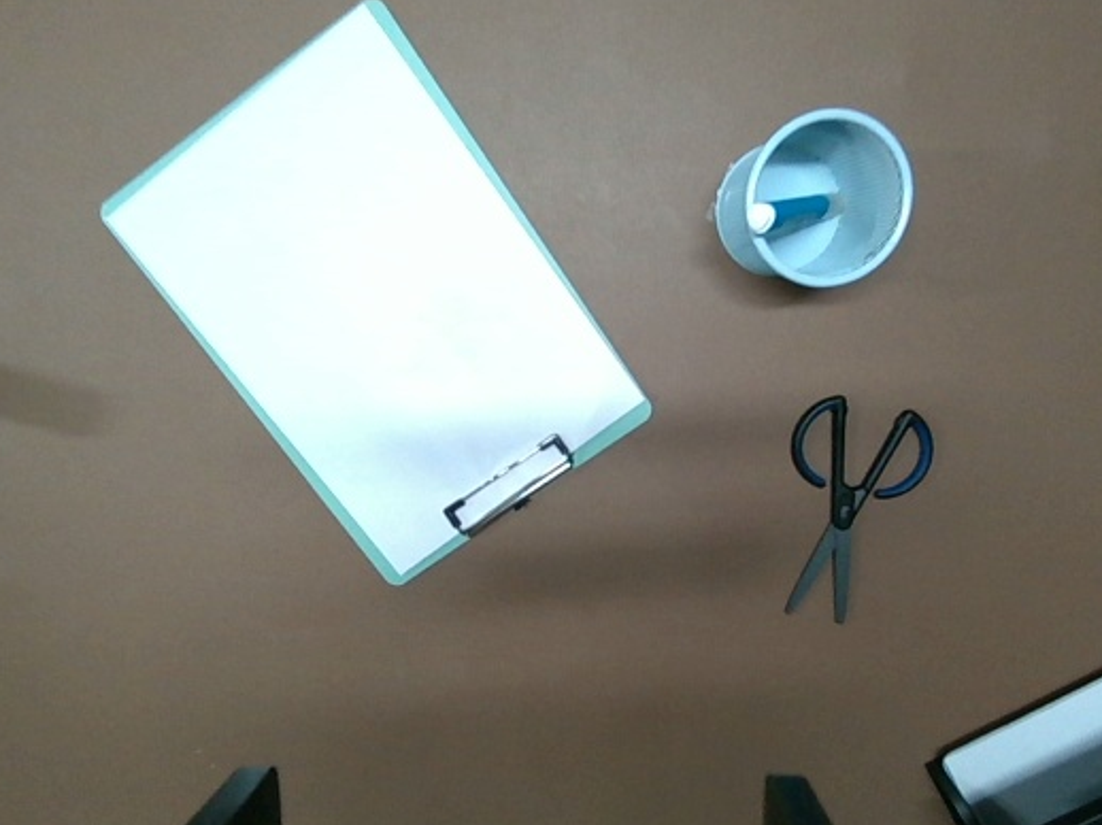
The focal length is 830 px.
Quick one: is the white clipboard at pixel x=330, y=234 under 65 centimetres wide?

Yes.

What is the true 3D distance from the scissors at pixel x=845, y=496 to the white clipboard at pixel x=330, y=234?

About 38.5 centimetres.

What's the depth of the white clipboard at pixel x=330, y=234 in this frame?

About 52.4 centimetres.

